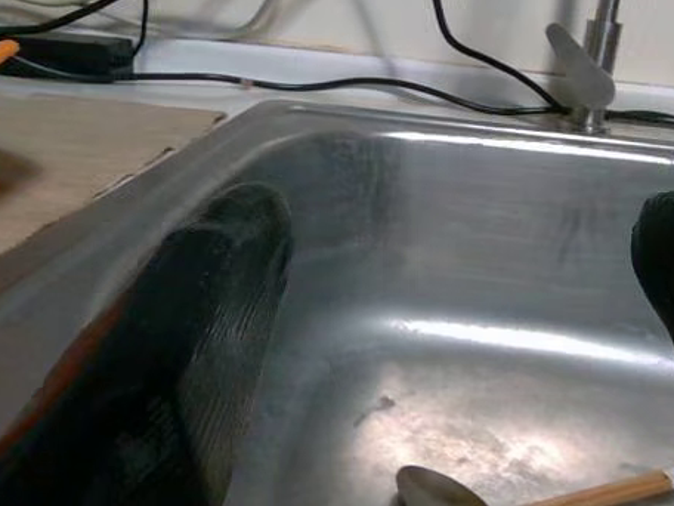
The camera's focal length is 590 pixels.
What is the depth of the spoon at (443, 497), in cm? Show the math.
Real size ≈ 4.9 cm
Edge pixels: (398, 497), (481, 497)
Size in the image = 481 − 398 = 83 px
Distance from the camera = focal length × real size ÷ size in the image = 590 × 4.9 ÷ 83 = 34.8 cm
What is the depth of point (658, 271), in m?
0.094
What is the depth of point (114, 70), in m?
0.500
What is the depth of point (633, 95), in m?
0.548
